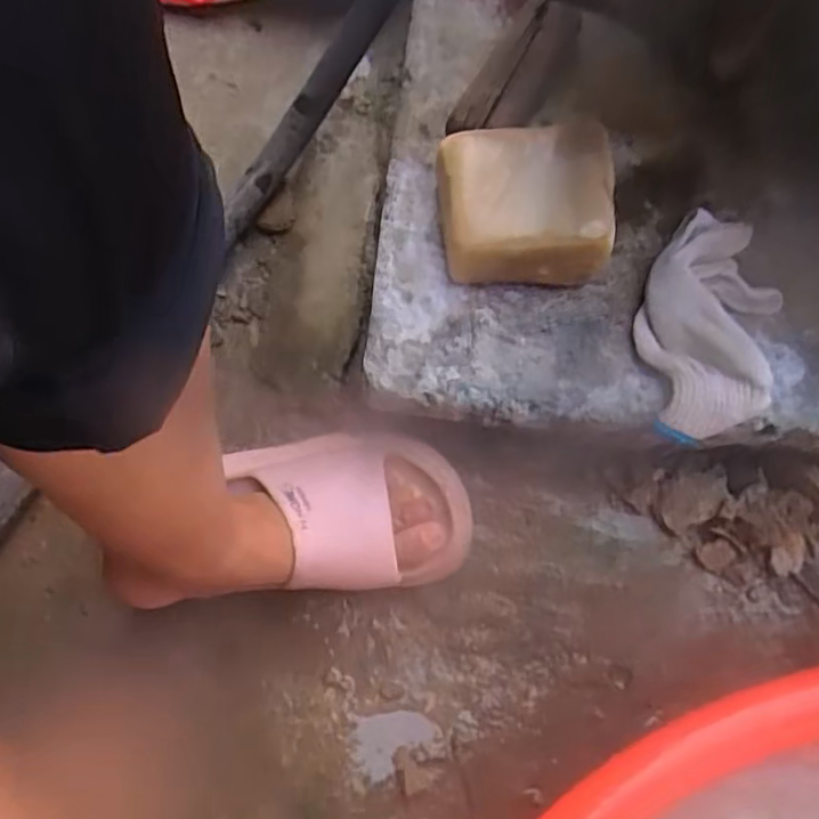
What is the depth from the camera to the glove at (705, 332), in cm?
45.8
